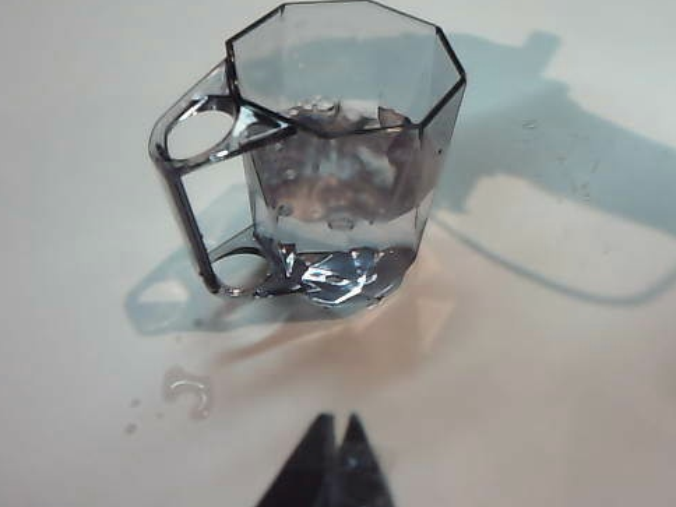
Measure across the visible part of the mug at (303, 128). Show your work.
Real span ≈ 12.1 cm
Edge pixels: (253, 294), (342, 0)
Span in pixels = √((342 - 253)² + (294 - 0)²) = 307 px
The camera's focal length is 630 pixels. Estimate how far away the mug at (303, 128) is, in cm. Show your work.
Depth = focal length × real span / span in pixels = 630 × 12.1 / 307 = 24.8 cm
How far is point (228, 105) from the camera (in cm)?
19.5
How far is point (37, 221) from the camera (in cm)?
28.0
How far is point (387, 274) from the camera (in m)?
0.262
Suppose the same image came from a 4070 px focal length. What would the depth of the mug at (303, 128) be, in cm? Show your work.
Depth = focal length × real span / span in pixels = 4070 × 12.1 / 307 = 160.4 cm
